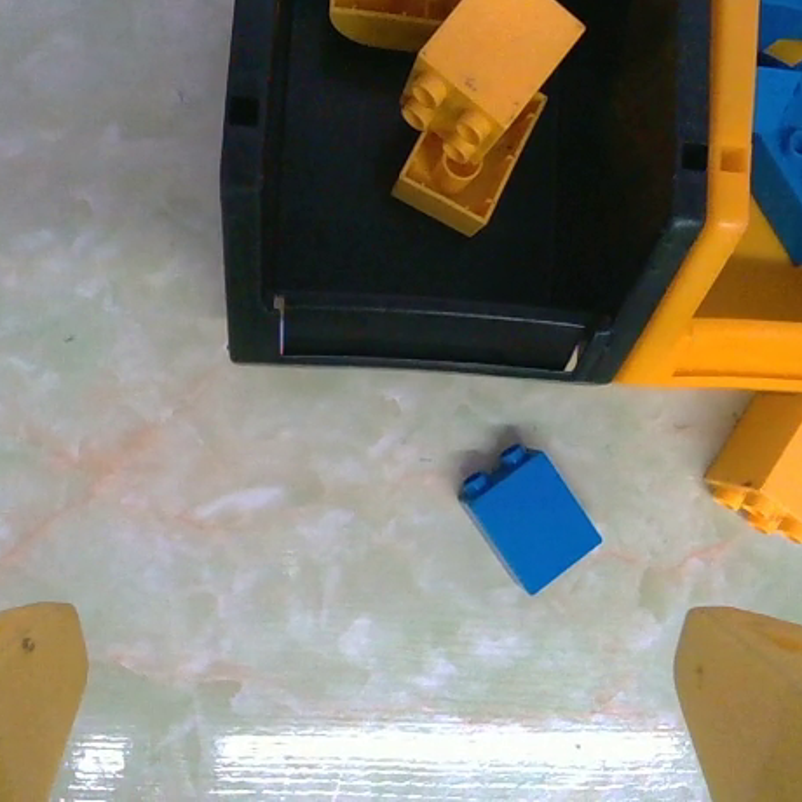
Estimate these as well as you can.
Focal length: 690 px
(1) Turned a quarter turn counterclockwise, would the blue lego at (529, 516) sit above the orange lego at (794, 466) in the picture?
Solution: no
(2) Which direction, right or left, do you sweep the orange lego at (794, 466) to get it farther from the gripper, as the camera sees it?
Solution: right
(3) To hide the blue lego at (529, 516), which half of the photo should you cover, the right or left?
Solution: right
